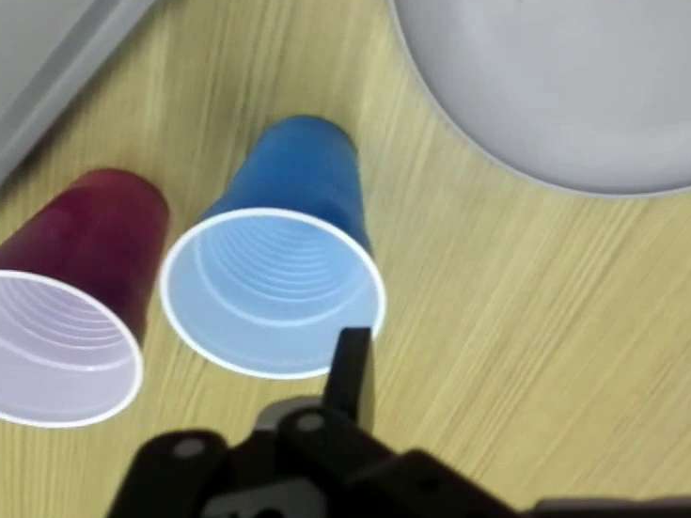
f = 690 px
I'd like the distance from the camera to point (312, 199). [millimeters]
Roughly 282 mm
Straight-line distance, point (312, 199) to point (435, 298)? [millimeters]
Roughly 177 mm
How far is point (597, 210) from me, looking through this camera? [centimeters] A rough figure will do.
Roughly 39 cm
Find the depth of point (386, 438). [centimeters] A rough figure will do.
Roughly 52 cm
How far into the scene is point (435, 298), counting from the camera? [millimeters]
Roughly 436 mm
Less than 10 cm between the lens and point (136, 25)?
No
